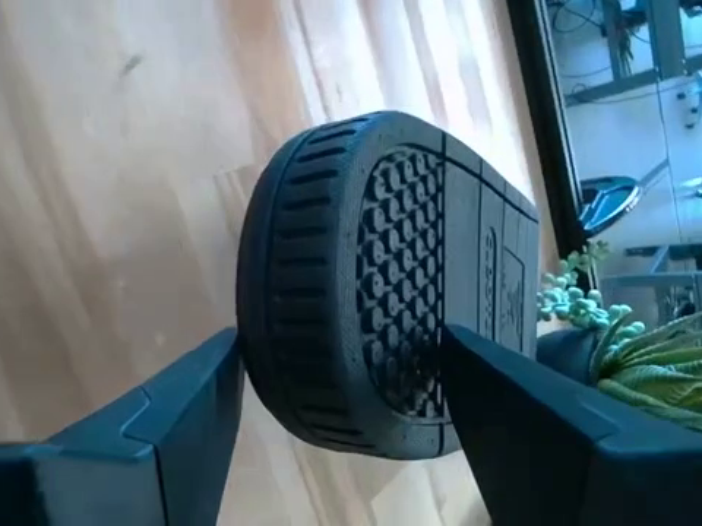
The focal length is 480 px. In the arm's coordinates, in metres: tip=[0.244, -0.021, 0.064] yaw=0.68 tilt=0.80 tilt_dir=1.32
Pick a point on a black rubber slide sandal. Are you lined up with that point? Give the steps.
Black rubber slide sandal: pixel (391, 235)
Spot straight below the gripper: (349, 343)
Gap right in the picture ≈ -0.002 m
Gap up in the picture ≈ 0.023 m
Picture right, in the arm's axes = (cos(yaw), sin(yaw)) = (cos(0.68), sin(0.68)) = (0.778, 0.629)
Picture up, in the arm's axes = (-sin(yaw), cos(yaw)) = (-0.629, 0.778)
Move = gap right × picture right + gap up × picture up = -0.002 × (0.778, 0.629) + 0.023 × (-0.629, 0.778) = (-0.016, 0.017) m
Target = tip + move = (0.244, -0.021) + (-0.016, 0.017) = (0.228, -0.004) m
Length of the move = √((-0.016)² + 0.017²) = 0.023 m
Lined up (within 0.02 m)? 0.023 ≥ 0.02, so no
